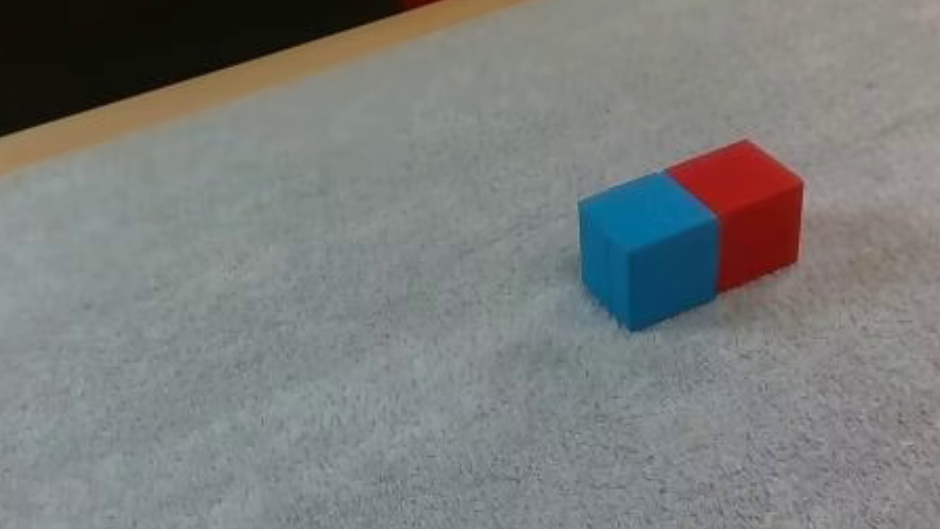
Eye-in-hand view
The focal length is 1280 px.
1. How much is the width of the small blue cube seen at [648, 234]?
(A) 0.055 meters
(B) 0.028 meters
(A)
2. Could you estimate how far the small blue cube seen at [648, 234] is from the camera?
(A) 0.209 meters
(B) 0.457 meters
(B)
